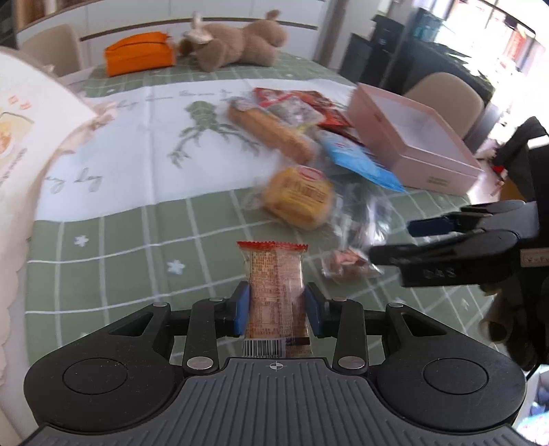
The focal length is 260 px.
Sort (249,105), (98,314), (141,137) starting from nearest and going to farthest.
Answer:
(98,314) → (141,137) → (249,105)

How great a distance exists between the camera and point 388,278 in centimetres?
24.3

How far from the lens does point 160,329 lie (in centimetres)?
7.4

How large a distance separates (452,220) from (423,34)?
2305mm

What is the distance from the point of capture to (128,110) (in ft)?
1.08

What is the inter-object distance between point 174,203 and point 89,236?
9.6 centimetres

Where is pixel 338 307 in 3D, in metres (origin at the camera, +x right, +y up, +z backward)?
(0.026, -0.033, -0.101)

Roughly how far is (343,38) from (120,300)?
3321 mm

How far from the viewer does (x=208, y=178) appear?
27.4 cm

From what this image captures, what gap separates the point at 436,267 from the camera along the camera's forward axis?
0.14 meters

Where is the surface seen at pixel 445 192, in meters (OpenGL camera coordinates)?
(0.287, 0.058, -0.359)

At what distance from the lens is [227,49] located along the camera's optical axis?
42.8cm

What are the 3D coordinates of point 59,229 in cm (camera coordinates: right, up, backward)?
(-21.9, -0.3, -19.3)

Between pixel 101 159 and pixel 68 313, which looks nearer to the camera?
pixel 68 313

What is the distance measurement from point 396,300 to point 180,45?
647 millimetres

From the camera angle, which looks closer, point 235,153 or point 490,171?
point 235,153

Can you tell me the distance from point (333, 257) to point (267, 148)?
0.569 ft

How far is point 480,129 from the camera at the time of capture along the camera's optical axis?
1.42 meters

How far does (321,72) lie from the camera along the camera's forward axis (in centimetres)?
55.8

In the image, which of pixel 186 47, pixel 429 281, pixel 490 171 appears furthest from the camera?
pixel 490 171

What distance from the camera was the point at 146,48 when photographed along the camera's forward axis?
38.6 centimetres

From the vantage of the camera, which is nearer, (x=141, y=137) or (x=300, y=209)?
(x=300, y=209)
